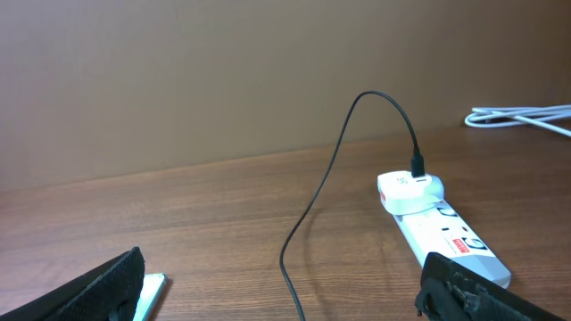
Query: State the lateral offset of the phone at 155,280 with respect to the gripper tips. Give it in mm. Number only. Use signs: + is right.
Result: -154
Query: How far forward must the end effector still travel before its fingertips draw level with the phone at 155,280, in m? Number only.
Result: 0.182
